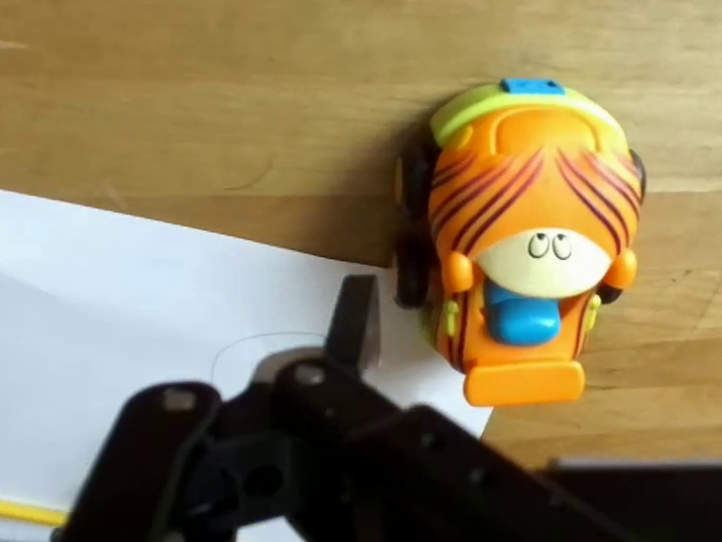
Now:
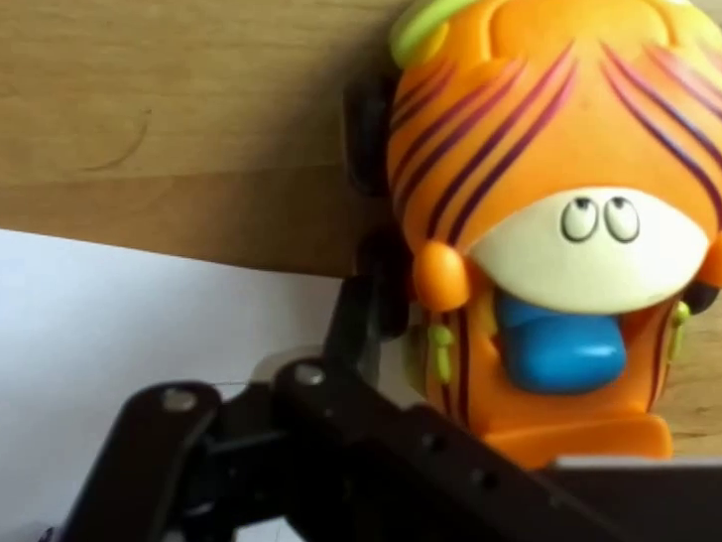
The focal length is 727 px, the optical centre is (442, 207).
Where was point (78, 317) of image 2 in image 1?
[207, 282]
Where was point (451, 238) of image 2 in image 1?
[466, 251]
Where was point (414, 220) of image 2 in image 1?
[444, 239]
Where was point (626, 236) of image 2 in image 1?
[563, 256]
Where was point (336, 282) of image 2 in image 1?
[378, 269]
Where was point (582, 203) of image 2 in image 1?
[541, 236]
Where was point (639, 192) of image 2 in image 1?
[573, 232]
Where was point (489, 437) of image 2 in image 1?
[475, 370]
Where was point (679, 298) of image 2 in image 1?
[594, 292]
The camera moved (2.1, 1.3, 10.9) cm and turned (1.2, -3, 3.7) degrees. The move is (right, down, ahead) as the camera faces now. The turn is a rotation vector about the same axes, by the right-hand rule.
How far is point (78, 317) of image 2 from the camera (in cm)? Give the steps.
Same point in image 1: (207, 282)
Lens distortion: small
Corrected for the turn = (207, 282) rotated by (-1.2, 3, -3.7) degrees = (254, 310)
Parallax in x = 254 - 78 = 176 px
Pixels from centre = 254 - 442 = -188 px
Depth = (focal length × move right - pixels from centre × move ahead) / parallax = (727 × 2.1 - (-188) × 10.9) / 176 = (1526.7 - (-2049.2)) / 176 = 3575.9 / 176 = 20.3 cm
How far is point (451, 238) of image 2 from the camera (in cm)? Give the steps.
Same point in image 1: (466, 251)
Lens distortion: small
Corrected for the turn = (466, 251) rotated by (-1.2, 3, -3.7) degrees = (508, 264)
Parallax in x = 508 - 451 = 57 px
Pixels from centre = 508 - 442 = 66 px
Depth = (focal length × move right - pixels from centre × move ahead) / parallax = (727 × 2.1 - 66 × 10.9) / 57 = (1526.7 - 719.4) / 57 = 807.3 / 57 = 14.2 cm
